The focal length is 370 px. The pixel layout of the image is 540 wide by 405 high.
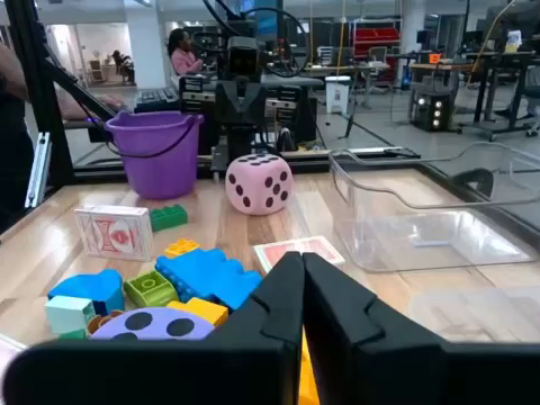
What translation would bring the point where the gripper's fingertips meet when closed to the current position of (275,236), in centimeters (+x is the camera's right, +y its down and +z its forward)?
(-0.3, 2.9, 40.1)

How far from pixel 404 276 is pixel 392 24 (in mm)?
5532

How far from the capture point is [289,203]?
2.046 ft

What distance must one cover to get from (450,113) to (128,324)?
17.383 ft

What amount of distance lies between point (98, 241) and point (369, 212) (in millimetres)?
334

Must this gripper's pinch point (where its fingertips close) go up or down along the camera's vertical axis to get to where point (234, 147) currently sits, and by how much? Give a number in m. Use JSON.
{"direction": "up", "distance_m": 0.126}

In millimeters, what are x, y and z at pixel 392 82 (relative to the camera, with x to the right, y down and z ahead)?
(1811, -1775, 5439)

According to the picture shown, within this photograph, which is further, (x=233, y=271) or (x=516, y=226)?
(x=516, y=226)

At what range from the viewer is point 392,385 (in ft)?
0.15

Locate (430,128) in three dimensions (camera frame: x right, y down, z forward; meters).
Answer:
(2.130, -0.977, 4.868)

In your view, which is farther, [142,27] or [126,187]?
[142,27]

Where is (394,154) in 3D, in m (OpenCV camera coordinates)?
(0.280, -0.107, 0.826)

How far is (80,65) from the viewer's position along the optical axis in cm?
450.7

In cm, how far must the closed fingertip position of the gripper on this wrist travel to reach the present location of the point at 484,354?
7.5

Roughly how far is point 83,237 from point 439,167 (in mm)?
637

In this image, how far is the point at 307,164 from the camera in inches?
30.23

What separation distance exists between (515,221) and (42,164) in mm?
746

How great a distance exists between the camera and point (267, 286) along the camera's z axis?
0.265 ft

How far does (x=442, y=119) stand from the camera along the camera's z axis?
4.80m

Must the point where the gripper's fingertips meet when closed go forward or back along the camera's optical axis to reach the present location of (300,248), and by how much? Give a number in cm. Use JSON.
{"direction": "forward", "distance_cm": 33.0}

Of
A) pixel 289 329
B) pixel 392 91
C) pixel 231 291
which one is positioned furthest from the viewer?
pixel 392 91

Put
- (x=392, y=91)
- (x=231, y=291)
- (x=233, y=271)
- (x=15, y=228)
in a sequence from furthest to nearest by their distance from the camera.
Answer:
(x=392, y=91) → (x=15, y=228) → (x=233, y=271) → (x=231, y=291)

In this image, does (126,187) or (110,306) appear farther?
(126,187)

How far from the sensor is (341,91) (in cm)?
546.6

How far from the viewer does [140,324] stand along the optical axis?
0.23m

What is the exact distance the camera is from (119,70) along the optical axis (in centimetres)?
467.1

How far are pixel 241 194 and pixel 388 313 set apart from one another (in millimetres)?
508
